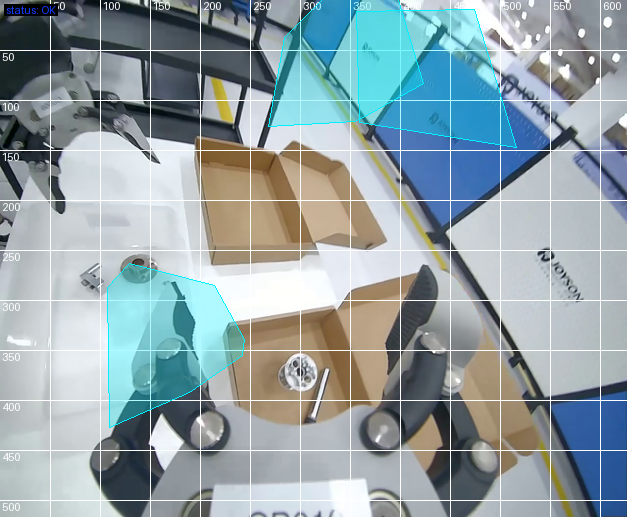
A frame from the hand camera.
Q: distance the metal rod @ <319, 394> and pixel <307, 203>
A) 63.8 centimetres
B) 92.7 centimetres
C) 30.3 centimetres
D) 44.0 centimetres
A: D
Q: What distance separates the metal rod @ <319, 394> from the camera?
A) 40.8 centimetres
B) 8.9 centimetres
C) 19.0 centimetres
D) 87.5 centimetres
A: A
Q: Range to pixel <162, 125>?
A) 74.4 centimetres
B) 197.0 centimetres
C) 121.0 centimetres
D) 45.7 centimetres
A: A
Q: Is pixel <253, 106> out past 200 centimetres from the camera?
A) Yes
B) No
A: B
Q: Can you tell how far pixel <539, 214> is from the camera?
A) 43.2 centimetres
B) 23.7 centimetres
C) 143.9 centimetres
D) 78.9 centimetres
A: C
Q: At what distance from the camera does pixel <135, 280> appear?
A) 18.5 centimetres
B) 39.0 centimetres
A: B
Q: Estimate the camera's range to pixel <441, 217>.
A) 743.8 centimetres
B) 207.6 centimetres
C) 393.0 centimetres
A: B
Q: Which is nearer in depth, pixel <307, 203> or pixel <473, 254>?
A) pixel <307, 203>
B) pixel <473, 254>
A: A
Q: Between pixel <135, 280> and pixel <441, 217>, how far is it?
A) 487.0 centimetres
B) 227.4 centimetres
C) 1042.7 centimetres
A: B
